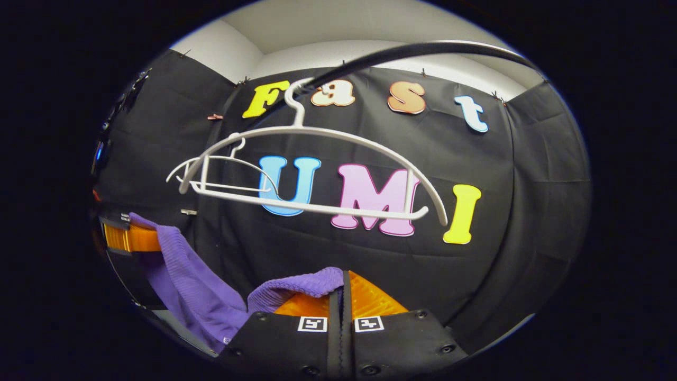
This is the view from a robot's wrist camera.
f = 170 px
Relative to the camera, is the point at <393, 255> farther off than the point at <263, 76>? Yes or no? no
